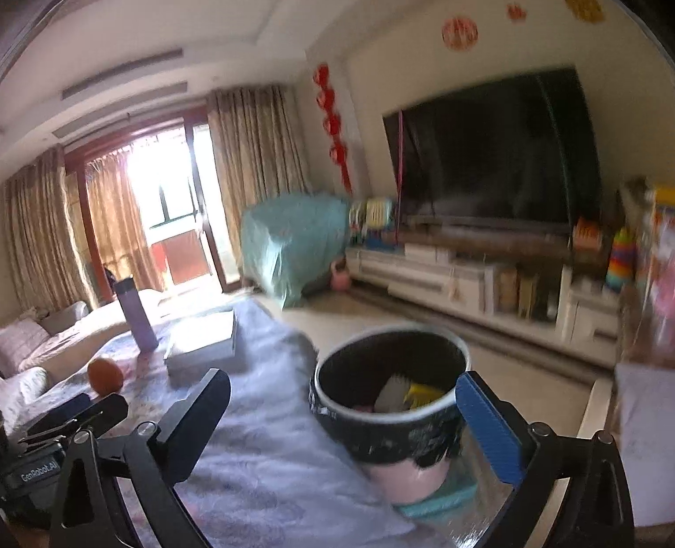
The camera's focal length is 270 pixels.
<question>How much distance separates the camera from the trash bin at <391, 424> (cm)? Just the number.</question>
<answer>22.5</answer>
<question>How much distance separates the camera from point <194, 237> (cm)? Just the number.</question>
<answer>344.6</answer>
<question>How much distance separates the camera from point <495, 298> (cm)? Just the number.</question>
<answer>104.4</answer>
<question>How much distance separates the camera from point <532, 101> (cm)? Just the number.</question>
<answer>71.8</answer>
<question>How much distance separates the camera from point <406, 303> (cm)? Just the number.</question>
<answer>161.5</answer>
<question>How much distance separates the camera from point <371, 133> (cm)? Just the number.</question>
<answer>182.9</answer>
